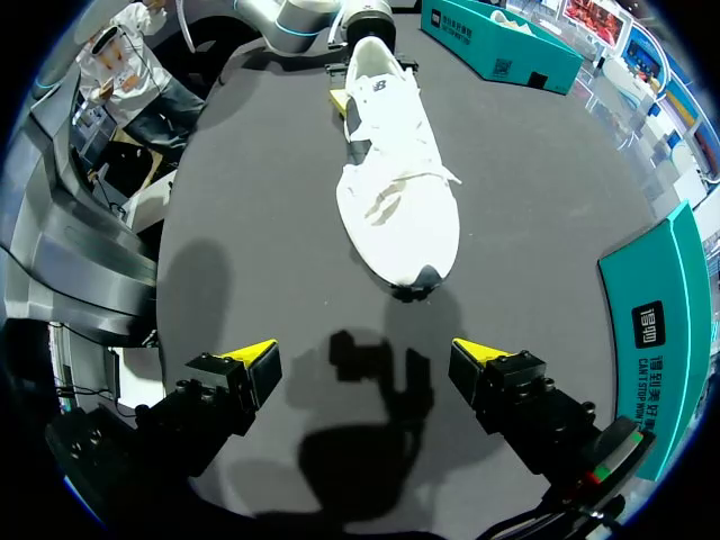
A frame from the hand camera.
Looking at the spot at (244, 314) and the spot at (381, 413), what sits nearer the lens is the spot at (381, 413).
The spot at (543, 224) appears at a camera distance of 23.6cm.
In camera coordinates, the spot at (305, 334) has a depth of 21.8cm.
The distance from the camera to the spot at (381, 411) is 19.0cm.
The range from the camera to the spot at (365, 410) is 19.1cm.
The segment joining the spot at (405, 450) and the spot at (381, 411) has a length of 5.2cm.
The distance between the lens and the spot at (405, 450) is 17.3cm.
